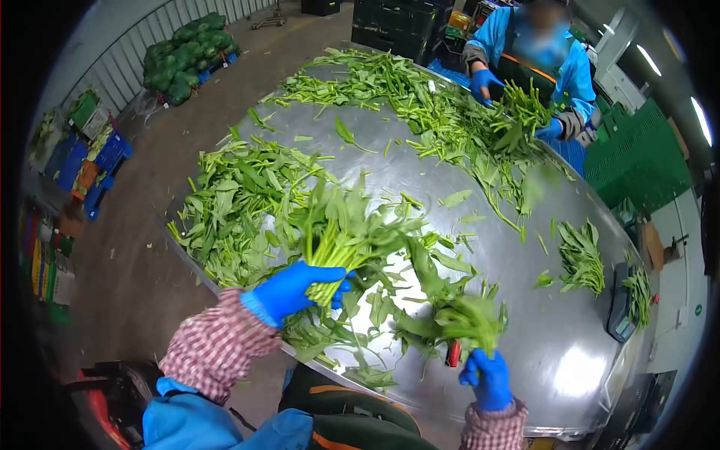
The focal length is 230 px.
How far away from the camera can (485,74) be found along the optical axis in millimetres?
575

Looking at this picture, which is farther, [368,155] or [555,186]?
[555,186]

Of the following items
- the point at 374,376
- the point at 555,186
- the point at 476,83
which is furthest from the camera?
the point at 555,186

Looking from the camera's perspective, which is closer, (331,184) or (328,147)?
(331,184)

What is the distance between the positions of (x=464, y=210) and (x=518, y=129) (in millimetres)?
314

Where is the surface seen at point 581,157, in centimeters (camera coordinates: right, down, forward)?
(295.0, -90.3, 205.6)

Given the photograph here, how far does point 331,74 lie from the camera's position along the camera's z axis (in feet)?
2.593

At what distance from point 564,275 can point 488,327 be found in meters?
0.614

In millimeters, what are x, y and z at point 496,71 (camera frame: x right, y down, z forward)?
(525, -622, 687)

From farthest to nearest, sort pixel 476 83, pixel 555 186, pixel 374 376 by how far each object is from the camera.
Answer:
pixel 555 186 > pixel 476 83 > pixel 374 376

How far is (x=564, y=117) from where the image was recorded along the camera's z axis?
0.522m

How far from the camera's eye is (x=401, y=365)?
0.466 metres

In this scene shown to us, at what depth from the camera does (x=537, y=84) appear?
0.572 m

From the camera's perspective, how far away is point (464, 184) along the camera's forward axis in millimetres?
668

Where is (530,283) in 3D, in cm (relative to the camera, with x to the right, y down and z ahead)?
(51.1, 19.1, 57.7)

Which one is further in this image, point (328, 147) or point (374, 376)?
point (328, 147)

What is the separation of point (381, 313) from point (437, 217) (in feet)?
0.956

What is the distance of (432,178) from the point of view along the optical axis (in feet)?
2.142

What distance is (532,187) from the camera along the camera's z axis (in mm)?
691

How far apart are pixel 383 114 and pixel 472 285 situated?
2.005ft

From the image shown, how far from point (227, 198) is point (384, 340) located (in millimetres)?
513

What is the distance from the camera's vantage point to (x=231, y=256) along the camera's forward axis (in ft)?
1.639

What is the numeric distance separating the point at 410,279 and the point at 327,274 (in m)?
0.297
